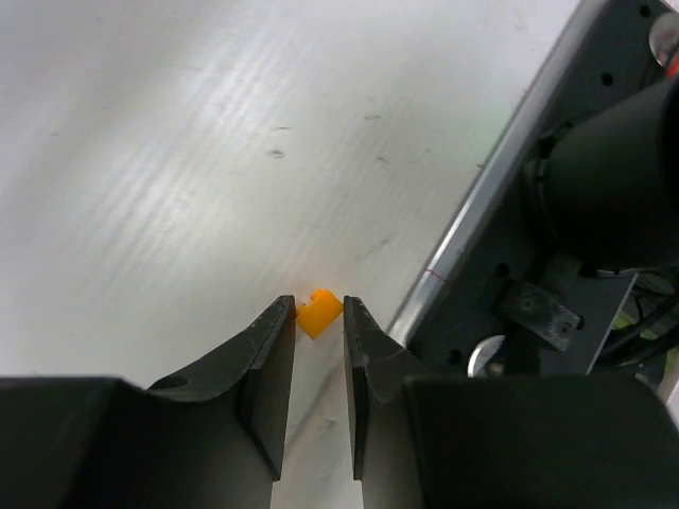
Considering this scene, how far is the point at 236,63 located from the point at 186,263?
81 mm

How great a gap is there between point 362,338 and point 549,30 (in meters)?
0.178

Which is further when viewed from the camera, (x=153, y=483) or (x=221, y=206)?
(x=221, y=206)

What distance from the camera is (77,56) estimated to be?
0.494 ft

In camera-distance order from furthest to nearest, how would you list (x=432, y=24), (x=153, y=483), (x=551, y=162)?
(x=432, y=24)
(x=551, y=162)
(x=153, y=483)

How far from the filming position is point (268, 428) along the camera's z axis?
9.9 centimetres

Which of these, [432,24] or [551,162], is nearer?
[551,162]

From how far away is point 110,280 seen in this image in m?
0.147

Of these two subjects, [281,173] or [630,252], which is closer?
[630,252]

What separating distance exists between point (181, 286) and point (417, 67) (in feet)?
0.432

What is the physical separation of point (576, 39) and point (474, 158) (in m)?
0.077

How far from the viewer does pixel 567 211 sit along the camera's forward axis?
5.84 inches

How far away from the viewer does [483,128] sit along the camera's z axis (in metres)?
0.180

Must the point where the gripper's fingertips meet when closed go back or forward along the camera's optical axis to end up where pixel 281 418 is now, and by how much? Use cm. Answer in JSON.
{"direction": "back", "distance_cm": 2.7}

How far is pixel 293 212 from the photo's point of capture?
0.161m

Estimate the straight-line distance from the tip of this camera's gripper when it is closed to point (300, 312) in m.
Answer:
0.010

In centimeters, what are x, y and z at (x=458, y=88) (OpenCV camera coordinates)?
(5.1, -7.5, 17.9)

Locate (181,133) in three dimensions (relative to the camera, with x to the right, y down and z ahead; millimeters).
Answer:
(-60, -48, 156)

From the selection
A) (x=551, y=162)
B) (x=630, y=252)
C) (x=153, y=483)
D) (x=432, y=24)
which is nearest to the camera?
(x=153, y=483)

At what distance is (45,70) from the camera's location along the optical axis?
0.486 feet

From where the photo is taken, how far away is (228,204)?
0.515 feet

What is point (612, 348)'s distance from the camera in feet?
0.602

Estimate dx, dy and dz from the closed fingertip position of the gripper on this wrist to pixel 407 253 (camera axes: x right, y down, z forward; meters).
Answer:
(0.033, -0.019, 0.019)

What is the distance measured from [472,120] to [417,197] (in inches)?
1.72

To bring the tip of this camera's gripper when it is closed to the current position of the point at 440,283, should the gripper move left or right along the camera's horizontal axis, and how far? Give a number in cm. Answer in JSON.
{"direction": "right", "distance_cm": 4.6}

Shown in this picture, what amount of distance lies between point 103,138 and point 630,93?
0.729ft

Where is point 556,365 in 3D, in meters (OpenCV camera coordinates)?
(0.089, 0.043, 0.170)
